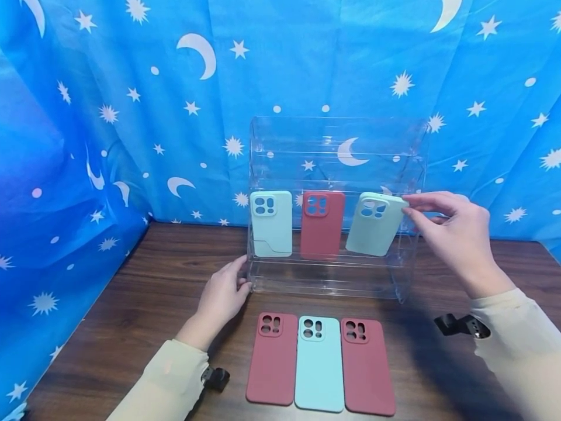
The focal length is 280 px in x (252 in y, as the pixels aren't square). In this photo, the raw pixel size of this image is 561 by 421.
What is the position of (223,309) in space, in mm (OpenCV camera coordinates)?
(-93, 180, 456)

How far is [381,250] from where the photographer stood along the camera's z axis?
20.41 inches

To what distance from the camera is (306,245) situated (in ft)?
1.807

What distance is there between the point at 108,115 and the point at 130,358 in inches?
20.04

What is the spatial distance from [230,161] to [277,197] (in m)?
0.173

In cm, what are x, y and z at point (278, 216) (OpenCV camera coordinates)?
(-0.3, 1.2, 52.4)

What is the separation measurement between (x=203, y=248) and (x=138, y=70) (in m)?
0.443

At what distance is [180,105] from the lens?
537 mm

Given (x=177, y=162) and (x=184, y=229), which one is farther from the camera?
(x=184, y=229)

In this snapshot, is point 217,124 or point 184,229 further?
point 184,229

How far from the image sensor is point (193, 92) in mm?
520

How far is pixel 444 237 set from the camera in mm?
367

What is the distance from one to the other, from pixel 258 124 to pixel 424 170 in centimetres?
34.9

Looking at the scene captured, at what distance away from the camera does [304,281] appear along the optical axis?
61.4 centimetres

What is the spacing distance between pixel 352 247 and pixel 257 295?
8.88 inches

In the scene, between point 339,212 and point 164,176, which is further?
point 164,176

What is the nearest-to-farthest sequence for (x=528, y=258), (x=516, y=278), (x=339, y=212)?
(x=339, y=212), (x=516, y=278), (x=528, y=258)

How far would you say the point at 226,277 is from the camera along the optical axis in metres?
0.491

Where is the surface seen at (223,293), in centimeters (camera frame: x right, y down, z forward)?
(-9.5, 15.6, 47.2)

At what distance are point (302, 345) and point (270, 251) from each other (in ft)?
0.638

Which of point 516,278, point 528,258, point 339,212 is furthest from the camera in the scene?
point 528,258

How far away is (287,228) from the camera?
21.28 inches

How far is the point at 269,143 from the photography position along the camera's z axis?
576 mm
